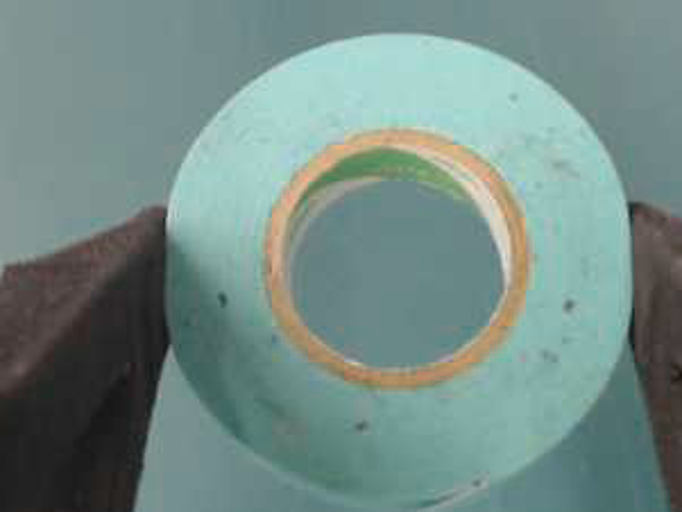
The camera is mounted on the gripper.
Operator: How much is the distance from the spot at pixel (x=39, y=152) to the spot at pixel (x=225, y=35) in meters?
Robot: 0.038
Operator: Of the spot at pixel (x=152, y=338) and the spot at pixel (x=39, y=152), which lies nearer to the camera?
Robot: spot at pixel (x=152, y=338)
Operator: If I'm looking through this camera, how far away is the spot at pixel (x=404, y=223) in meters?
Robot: 0.245
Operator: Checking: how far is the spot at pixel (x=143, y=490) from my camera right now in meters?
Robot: 0.235
